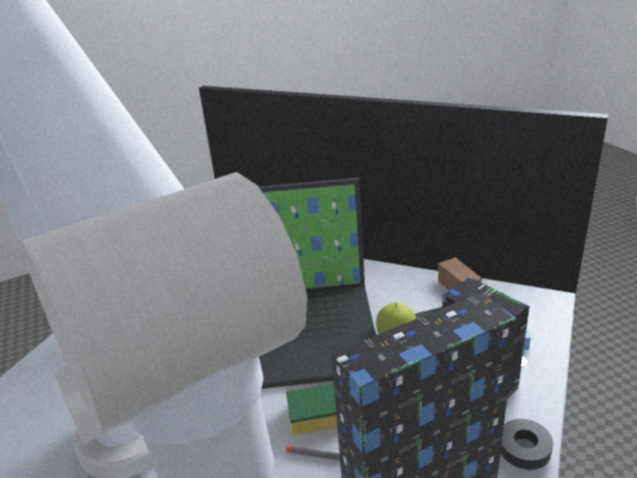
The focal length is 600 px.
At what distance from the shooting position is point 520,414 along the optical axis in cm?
85.3

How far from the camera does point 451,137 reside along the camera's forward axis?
122.9cm

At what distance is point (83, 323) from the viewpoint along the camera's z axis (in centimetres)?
26.1

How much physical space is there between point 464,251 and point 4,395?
0.935 m

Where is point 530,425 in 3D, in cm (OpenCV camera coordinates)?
(29.1, 25.6, 81.1)

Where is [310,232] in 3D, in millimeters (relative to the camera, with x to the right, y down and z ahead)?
(-14, -11, 1086)

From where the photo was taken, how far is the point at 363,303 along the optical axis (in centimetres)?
109.0

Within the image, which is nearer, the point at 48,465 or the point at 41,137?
the point at 41,137

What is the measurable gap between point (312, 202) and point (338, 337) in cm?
24.0

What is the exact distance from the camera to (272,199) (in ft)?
3.471

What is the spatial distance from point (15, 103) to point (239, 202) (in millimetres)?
176

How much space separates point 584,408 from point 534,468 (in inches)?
55.27

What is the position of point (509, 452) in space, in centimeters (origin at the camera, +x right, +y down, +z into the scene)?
(25.1, 28.1, 77.6)

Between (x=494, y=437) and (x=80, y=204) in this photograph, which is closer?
(x=80, y=204)

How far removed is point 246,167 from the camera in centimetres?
147.8

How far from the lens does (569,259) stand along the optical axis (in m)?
1.258

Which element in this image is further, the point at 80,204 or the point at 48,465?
the point at 48,465

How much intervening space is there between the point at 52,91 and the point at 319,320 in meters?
0.735

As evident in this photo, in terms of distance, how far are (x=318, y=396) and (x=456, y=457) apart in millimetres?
268

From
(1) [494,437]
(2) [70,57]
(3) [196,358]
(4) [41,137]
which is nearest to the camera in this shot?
(3) [196,358]

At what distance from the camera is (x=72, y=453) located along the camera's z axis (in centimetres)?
86.2

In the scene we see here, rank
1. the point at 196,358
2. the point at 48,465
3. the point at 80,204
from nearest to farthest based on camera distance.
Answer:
1. the point at 196,358
2. the point at 80,204
3. the point at 48,465

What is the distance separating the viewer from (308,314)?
1.072m
